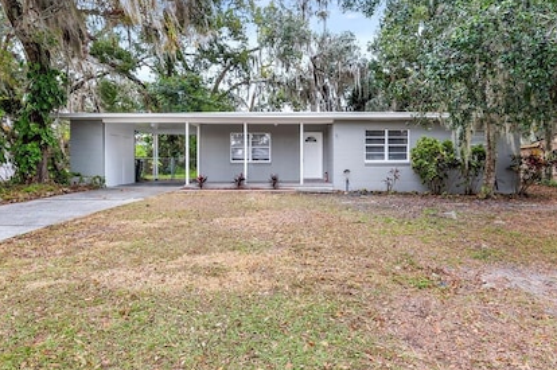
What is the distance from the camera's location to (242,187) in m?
13.1

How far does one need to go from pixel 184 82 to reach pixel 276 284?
596 inches

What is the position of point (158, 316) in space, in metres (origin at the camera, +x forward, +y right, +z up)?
(3.34, -0.95, -1.03)

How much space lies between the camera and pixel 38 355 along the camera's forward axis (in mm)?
2758

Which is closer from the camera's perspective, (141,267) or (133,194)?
(141,267)

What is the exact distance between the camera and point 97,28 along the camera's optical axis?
40.9 feet

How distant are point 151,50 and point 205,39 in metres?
6.90

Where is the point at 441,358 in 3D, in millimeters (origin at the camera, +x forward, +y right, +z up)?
(2682, 1065, -1120)

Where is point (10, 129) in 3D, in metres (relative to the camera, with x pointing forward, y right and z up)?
(12.03, -7.81, 1.64)

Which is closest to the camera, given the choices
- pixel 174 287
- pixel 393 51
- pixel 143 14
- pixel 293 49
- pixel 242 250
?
pixel 174 287

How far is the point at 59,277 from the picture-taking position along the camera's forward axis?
4.29m

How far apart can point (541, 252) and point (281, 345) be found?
4.40 m

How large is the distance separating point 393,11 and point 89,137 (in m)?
10.4

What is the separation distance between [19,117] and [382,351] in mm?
12707

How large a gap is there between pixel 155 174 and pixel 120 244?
40.1 feet

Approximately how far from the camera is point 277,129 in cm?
1466

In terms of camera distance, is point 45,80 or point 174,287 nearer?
point 174,287

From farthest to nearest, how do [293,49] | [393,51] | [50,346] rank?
[293,49]
[393,51]
[50,346]

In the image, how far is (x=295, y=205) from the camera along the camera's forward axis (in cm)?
956

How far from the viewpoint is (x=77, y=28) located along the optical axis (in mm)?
10870

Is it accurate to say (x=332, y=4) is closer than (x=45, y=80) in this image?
No

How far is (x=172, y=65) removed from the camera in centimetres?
1919

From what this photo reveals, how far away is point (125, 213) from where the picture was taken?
27.5 feet
